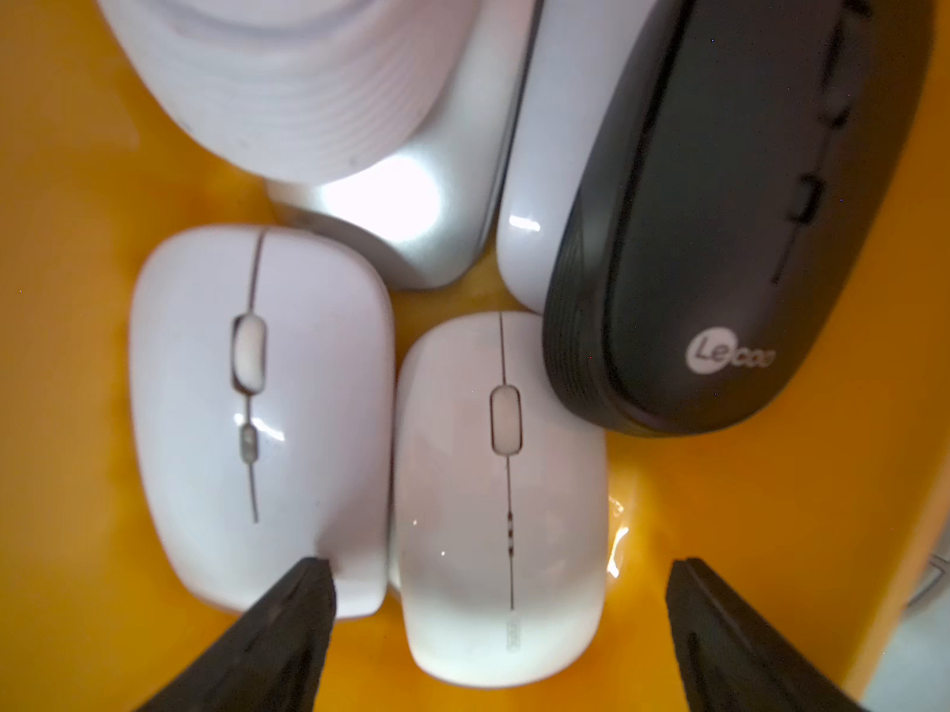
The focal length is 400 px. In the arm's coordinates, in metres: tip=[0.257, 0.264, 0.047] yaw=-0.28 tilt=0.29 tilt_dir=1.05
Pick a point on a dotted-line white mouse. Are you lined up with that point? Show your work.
Dotted-line white mouse: pixel (500, 482)
Where the gripper would land: (513, 561)
Offset right in the picture ≈ -0.003 m
Offset up in the picture ≈ 0.019 m
Picture right, in the arm's axes = (cos(yaw), sin(yaw)) = (cos(-0.28), sin(-0.28)) = (0.961, -0.276)
Picture up, in the arm's axes = (-sin(yaw), cos(yaw)) = (0.276, 0.961)
Move = offset right × picture right + offset up × picture up = -0.003 × (0.961, -0.276) + 0.019 × (0.276, 0.961) = (0.002, 0.019) m
Target = tip + move = (0.257, 0.264) + (0.002, 0.019) = (0.259, 0.283) m
Distance to move = √(0.002² + 0.019²) = 0.019 m
Lined up (within 0.02 m)? 0.019 < 0.02, so yes
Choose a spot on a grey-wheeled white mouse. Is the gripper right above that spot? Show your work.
Grey-wheeled white mouse: pixel (253, 400)
Where the gripper would land: (513, 561)
Offset right in the picture ≈ -0.061 m
Offset up in the picture ≈ 0.041 m
Picture right, in the arm's axes = (cos(yaw), sin(yaw)) = (cos(-0.28), sin(-0.28)) = (0.961, -0.276)
Picture up, in the arm's axes = (-sin(yaw), cos(yaw)) = (0.276, 0.961)
Move = offset right × picture right + offset up × picture up = -0.061 × (0.961, -0.276) + 0.041 × (0.276, 0.961) = (-0.047, 0.056) m
Target = tip + move = (0.257, 0.264) + (-0.047, 0.056) = (0.210, 0.320) m
Distance to move = √((-0.047)² + 0.056²) = 0.073 m
Lined up (within 0.02 m)? 0.073 ≥ 0.02, so no
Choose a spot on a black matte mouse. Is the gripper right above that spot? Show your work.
Black matte mouse: pixel (716, 247)
Where the gripper would land: (513, 561)
Offset right in the picture ≈ 0.034 m
Offset up in the picture ≈ 0.072 m
Picture right, in the arm's axes = (cos(yaw), sin(yaw)) = (cos(-0.28), sin(-0.28)) = (0.961, -0.276)
Picture up, in the arm's axes = (-sin(yaw), cos(yaw)) = (0.276, 0.961)
Move = offset right × picture right + offset up × picture up = 0.034 × (0.961, -0.276) + 0.072 × (0.276, 0.961) = (0.053, 0.060) m
Target = tip + move = (0.257, 0.264) + (0.053, 0.060) = (0.310, 0.324) m
Distance to move = √(0.053² + 0.060²) = 0.080 m
Lined up (within 0.02 m)? 0.080 ≥ 0.02, so no
